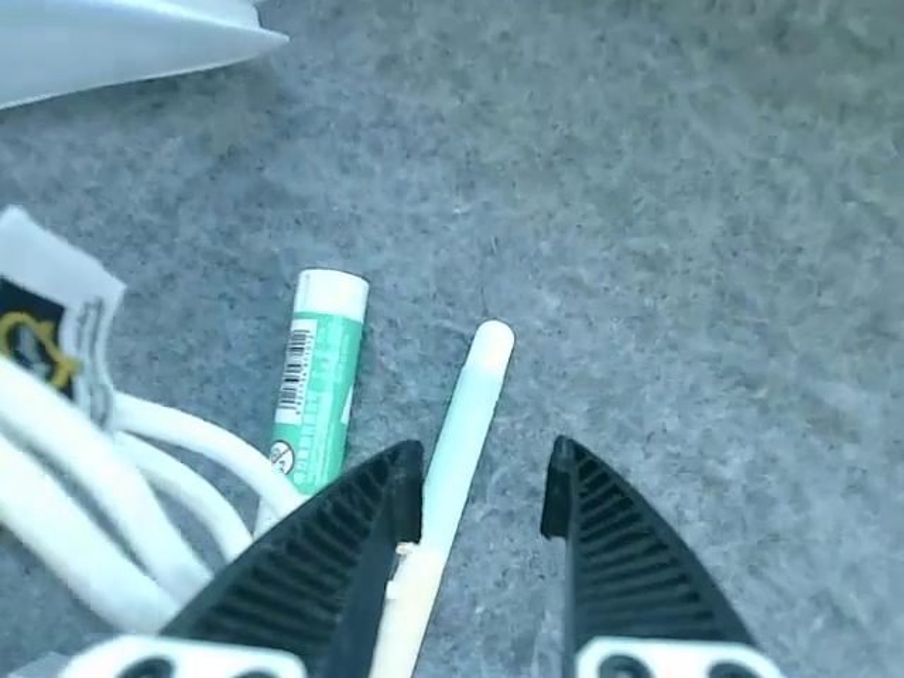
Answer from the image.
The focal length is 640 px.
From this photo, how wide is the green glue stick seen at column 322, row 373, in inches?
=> 0.7 in
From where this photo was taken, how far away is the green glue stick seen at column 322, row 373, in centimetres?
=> 16.8 cm
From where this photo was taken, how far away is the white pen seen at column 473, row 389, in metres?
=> 0.172 m
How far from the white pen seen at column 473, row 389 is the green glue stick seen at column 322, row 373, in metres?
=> 0.040 m
